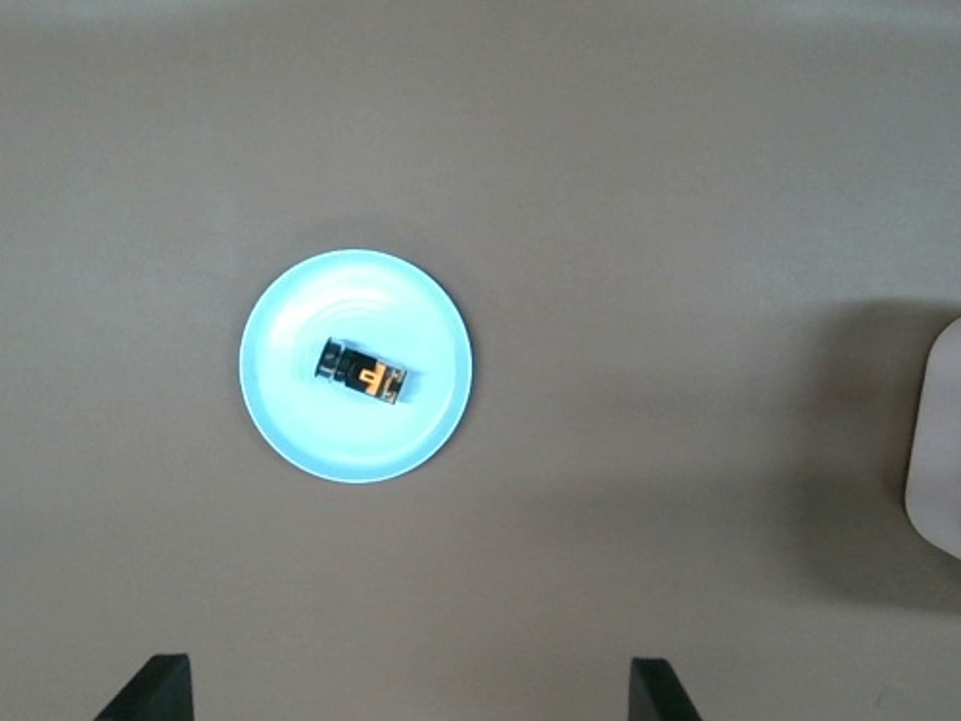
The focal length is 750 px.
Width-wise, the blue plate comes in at 18.4 cm.
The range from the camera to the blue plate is 59.7 cm.
